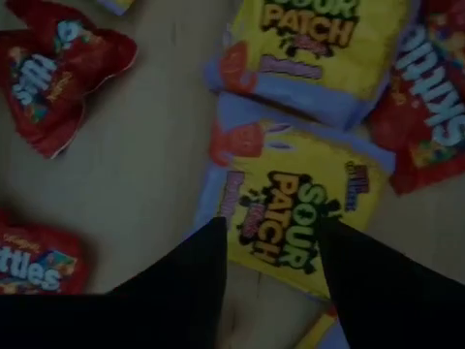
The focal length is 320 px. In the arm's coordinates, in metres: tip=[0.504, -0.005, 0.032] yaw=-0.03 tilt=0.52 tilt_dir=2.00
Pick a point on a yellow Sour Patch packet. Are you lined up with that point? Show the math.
Yellow Sour Patch packet: at (297, 209)
Spot straight below the gripper: (283, 226)
Error right in the picture ≈ 0.006 m
Error up in the picture ≈ 0.006 m
Picture right, in the arm's axes = (cos(yaw), sin(yaw)) = (cos(-0.03), sin(-0.03)) = (1.000, -0.030)
Picture up, in the arm's axes = (-sin(yaw), cos(yaw)) = (0.030, 1.000)
Move = error right × picture right + error up × picture up = 0.006 × (1.000, -0.030) + 0.006 × (0.030, 1.000) = (0.006, 0.006) m
Goal = tip + move = (0.504, -0.005) + (0.006, 0.006) = (0.510, 0.001) m
Distance to move = √(0.006² + 0.006²) = 0.008 m
Lined up (within 0.02 m)? 0.008 < 0.02, so yes
